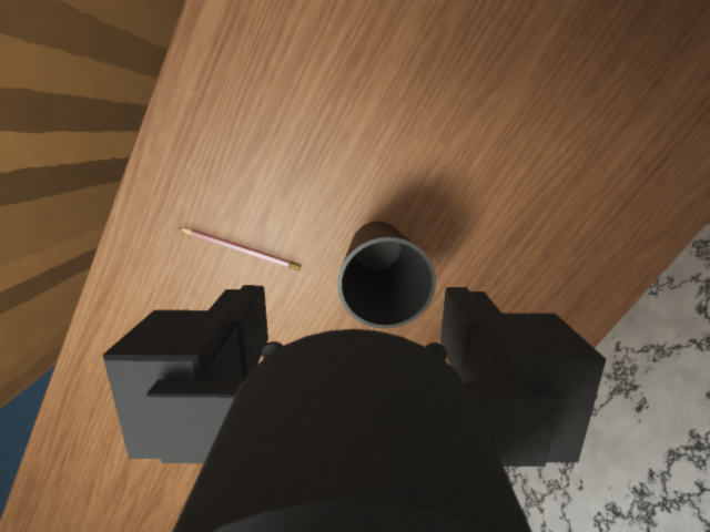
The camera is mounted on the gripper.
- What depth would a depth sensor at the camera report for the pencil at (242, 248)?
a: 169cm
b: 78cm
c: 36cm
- c
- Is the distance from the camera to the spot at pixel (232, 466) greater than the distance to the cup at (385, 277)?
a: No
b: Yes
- a
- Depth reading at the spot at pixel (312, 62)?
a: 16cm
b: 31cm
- b
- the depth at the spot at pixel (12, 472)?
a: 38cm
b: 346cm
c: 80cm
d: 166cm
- d
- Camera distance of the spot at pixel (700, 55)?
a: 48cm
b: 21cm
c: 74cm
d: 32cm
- d
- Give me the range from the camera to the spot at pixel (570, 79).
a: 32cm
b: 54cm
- a
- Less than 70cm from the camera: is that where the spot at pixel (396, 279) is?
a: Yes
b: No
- a
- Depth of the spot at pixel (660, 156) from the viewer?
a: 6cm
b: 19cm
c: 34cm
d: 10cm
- c
